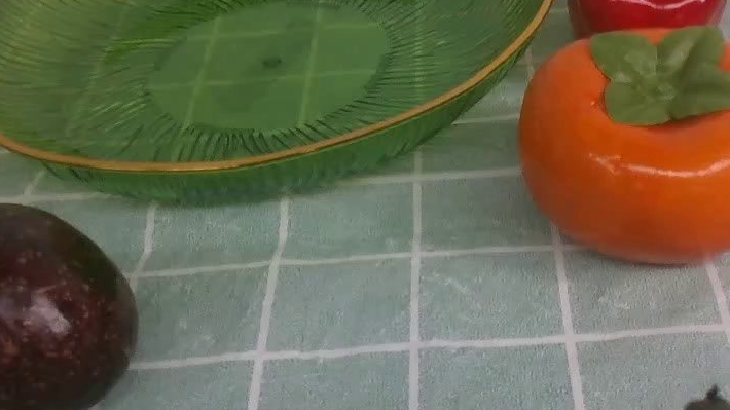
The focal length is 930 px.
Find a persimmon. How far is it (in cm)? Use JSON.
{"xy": [664, 131], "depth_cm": 27.4}
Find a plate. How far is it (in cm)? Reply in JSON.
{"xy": [212, 50], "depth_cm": 42.7}
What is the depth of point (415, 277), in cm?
30.9
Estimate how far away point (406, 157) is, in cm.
35.7
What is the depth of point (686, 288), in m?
0.297
